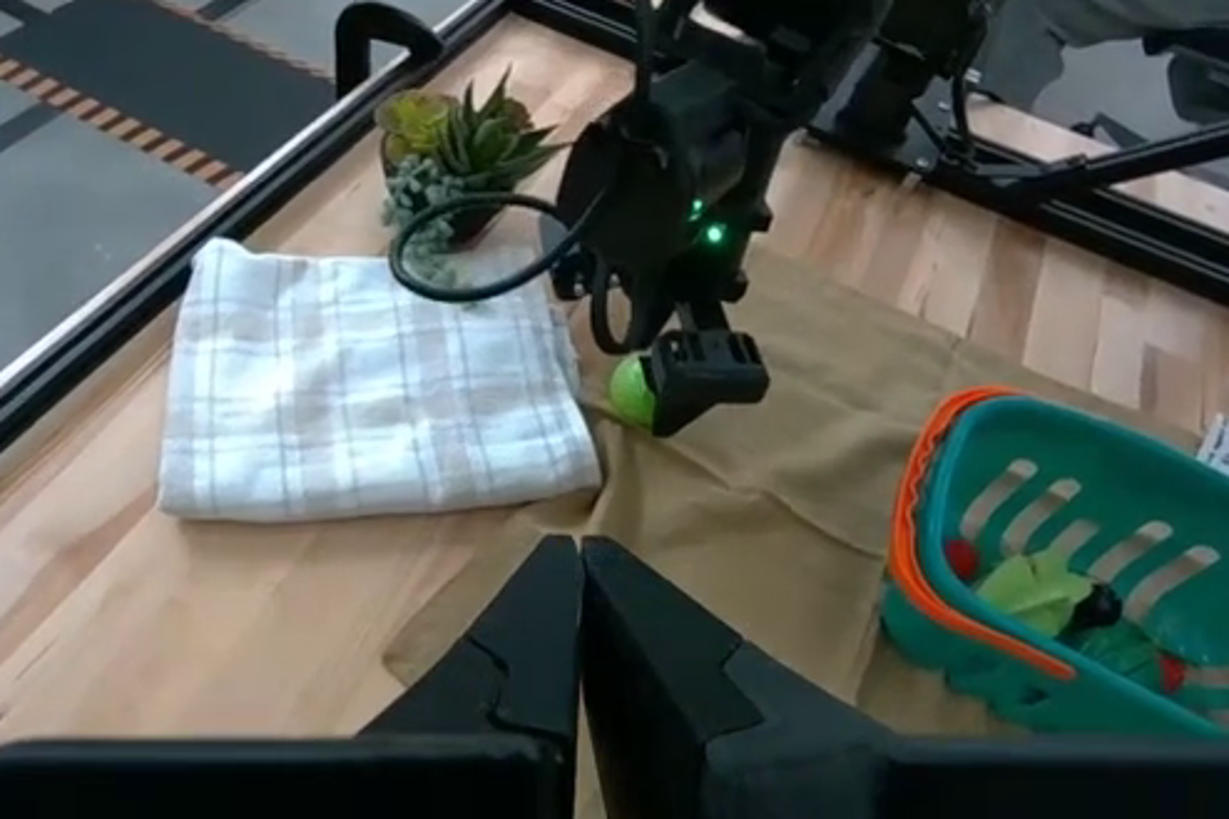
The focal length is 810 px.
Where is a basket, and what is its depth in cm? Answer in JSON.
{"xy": [1036, 479], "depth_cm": 48.0}
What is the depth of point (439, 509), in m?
0.47
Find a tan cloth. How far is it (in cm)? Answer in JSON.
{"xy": [747, 504], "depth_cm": 50.1}
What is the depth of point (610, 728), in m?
0.09
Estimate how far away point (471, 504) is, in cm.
47.0
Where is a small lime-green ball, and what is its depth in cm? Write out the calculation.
Pixel: (630, 394)
Edge pixels: (620, 361), (642, 427)
Apparent size = √((642 - 620)² + (427 - 361)²) = 70 px
True size ≈ 4.5 cm
Distance = focal length × true size / apparent size = 810 × 4.5 / 70 = 52.1 cm
